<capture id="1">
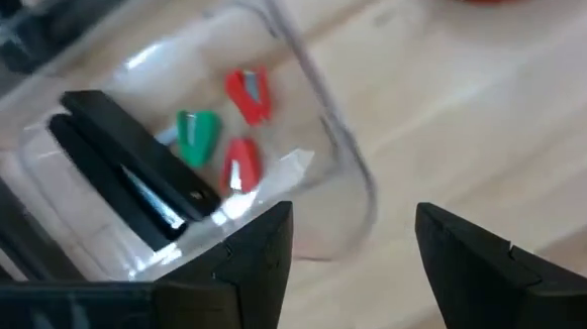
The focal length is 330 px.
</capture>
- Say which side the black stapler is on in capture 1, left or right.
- left
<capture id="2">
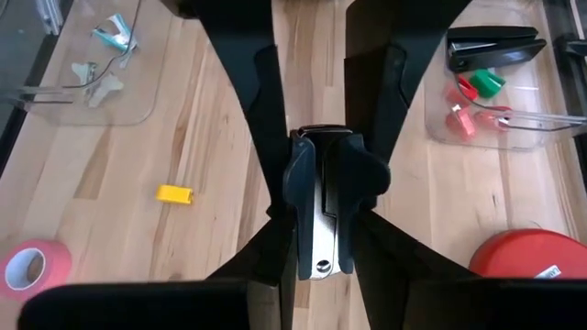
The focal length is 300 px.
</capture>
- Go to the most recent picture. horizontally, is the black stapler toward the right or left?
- right
